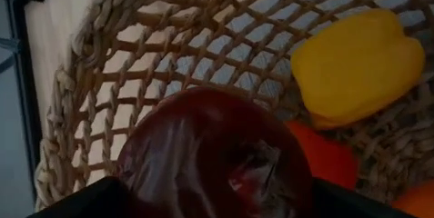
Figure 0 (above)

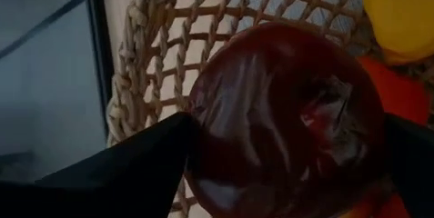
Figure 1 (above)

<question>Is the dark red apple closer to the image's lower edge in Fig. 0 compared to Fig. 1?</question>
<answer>yes</answer>
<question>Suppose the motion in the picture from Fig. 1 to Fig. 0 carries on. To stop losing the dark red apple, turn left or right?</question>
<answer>left</answer>
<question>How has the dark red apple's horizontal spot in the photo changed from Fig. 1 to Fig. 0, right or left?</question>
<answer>left</answer>
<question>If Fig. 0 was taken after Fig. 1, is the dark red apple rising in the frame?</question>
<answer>no</answer>
